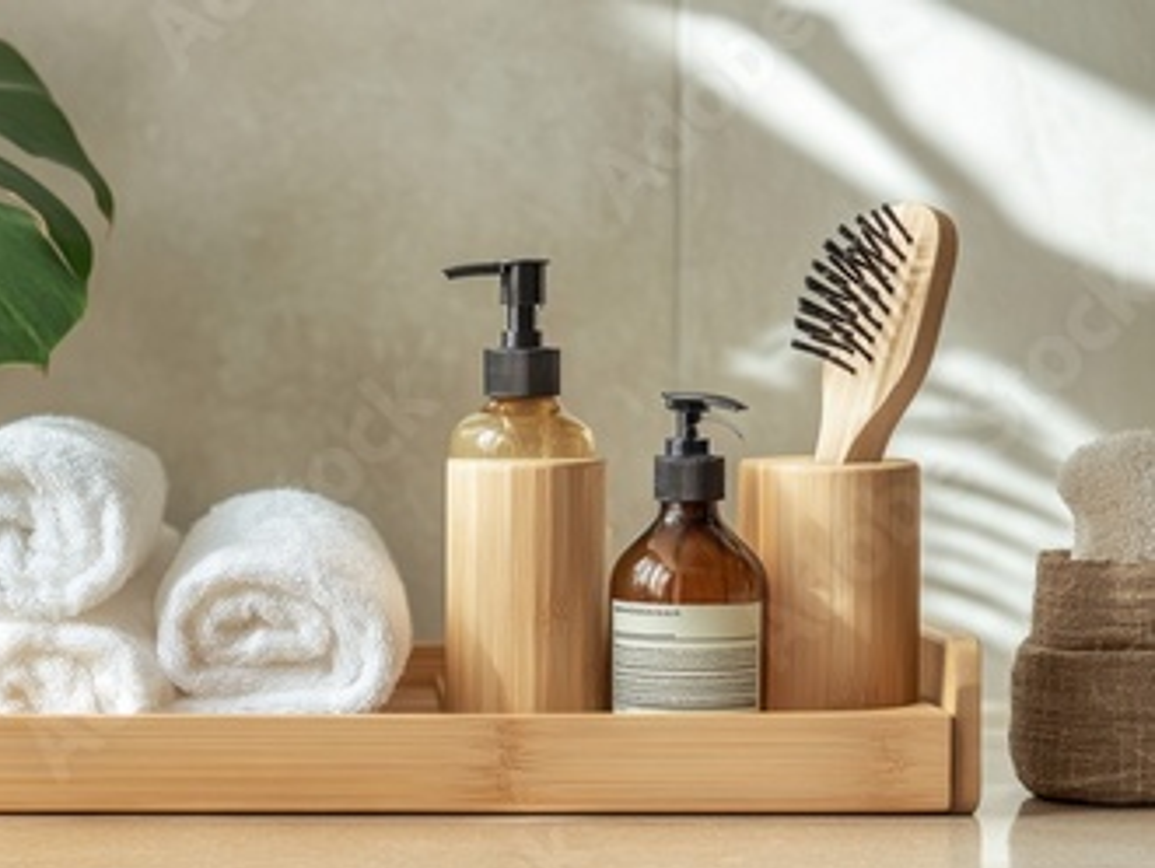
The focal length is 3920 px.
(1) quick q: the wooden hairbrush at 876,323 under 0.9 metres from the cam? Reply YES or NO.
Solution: NO
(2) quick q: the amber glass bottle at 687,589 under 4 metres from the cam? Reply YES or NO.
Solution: YES
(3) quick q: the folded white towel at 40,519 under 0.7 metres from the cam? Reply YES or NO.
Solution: NO
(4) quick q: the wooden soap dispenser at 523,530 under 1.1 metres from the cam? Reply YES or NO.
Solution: NO
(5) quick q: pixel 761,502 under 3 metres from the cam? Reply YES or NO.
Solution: YES
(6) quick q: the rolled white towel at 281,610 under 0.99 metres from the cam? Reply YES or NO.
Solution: NO
